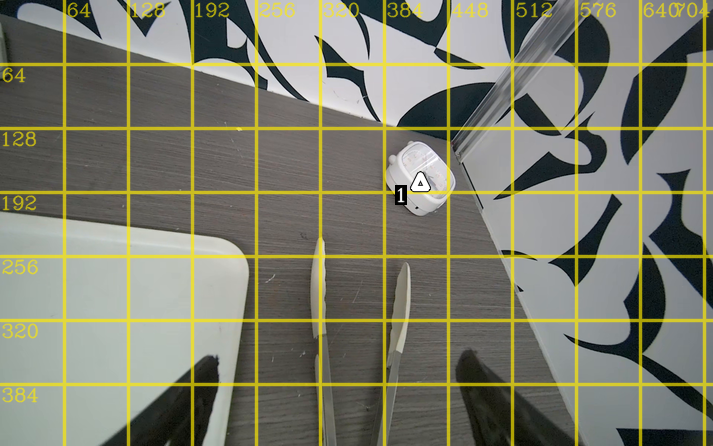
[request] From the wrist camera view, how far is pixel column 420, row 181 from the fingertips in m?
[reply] 0.287 m
